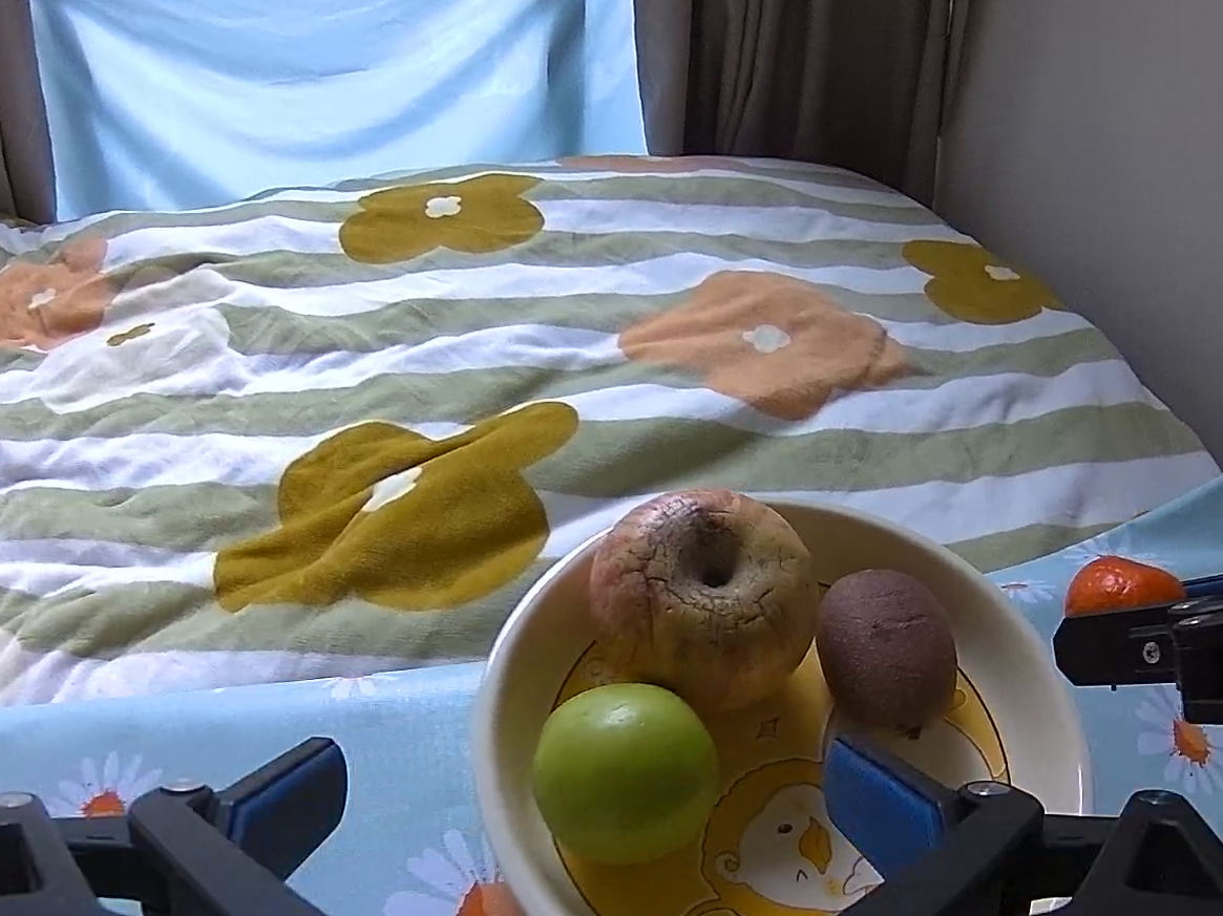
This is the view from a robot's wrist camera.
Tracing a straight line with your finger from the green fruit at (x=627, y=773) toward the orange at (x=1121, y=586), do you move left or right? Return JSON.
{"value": "right"}
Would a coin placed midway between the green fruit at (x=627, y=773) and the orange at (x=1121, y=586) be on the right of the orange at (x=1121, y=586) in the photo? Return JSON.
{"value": "no"}
